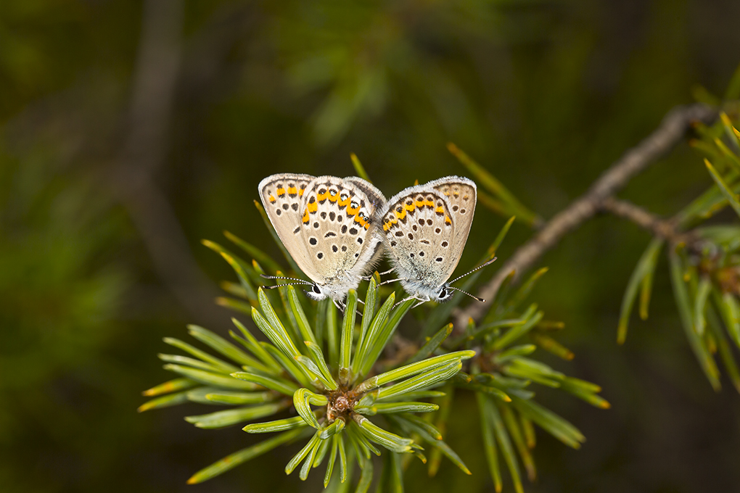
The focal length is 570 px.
Along whichever side is longest, how long is the pair of butterflies? Roughly is fine.
=> 1 inch.
distance from camera to the pair of butterflies? Roughly is fine.
=> 3 inches.
The brown twig near (x=593, y=199) is how far from the camera? Roughly is fine.
=> 3 inches.
